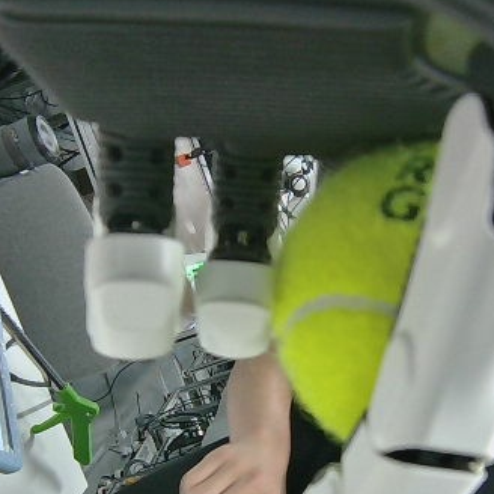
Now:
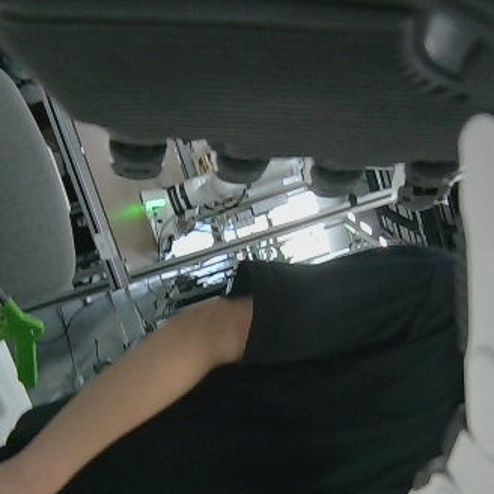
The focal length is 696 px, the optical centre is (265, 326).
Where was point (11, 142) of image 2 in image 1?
[66, 231]
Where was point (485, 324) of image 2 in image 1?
moved
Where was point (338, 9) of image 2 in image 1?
on the gripper
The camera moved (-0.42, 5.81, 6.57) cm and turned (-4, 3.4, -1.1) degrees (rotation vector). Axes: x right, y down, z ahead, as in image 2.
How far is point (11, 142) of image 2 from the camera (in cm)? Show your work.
In image 1: (66, 231)
Lens distortion: small
Without the rotation = (66, 231) rotated by (4, -3.4, 1.1) degrees = (20, 174)
Disparity in y = 174 − 142 = 32 px
Pixels from centre = 174 − 326 = -152 px
Depth = (focal length × move down − pixels from centre × move ahead) ÷ disparity = (696 × 5.81 − (-152) × 6.57) ÷ 32 = (4043.76 − (-998.64)) ÷ 32 = 5042.4 ÷ 32 = 157.6 cm
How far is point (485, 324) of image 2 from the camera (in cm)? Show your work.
In image 1: it moved, so can't triangulate
Estimated depth ≈ 24.5 cm
